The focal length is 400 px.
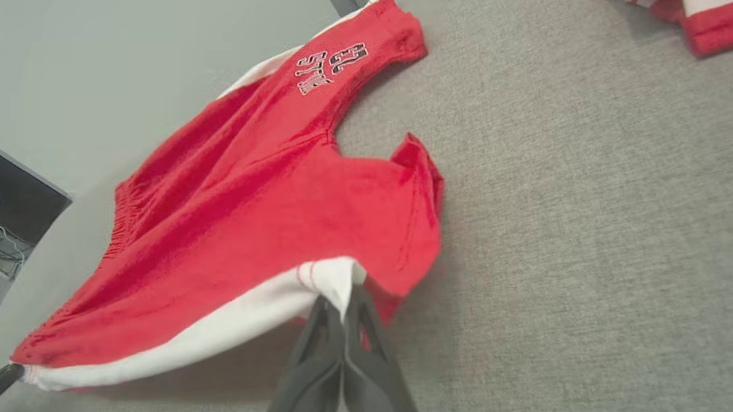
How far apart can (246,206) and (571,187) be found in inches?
7.55

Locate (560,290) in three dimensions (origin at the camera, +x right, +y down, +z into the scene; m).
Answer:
(0.074, 0.033, 0.154)

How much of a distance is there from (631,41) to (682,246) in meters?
0.116

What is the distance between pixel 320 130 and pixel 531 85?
0.129 m

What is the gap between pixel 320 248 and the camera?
8.20 inches

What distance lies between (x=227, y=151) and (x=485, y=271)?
8.97 inches

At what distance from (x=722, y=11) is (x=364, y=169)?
166 millimetres

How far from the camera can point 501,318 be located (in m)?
0.158

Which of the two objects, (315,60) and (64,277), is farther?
(64,277)

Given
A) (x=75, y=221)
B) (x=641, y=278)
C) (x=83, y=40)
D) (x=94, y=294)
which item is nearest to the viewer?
(x=641, y=278)

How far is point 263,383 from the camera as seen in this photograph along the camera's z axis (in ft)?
0.643

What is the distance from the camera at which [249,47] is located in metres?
0.803

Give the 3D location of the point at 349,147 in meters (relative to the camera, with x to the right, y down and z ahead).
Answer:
(-0.012, -0.038, 0.270)

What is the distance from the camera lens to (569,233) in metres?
0.165

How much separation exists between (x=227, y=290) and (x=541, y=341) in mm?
167

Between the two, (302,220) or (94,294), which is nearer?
(302,220)

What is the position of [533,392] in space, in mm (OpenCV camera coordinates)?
(60, 67, 138)

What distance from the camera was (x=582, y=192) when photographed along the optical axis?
0.567 feet

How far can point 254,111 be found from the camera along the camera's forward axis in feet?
1.084

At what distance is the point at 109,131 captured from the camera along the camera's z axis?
0.969 meters

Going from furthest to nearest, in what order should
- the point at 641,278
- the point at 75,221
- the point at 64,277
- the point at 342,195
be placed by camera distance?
the point at 75,221 > the point at 64,277 > the point at 342,195 > the point at 641,278

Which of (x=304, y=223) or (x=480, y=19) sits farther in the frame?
(x=480, y=19)

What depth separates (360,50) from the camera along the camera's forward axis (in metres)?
0.310
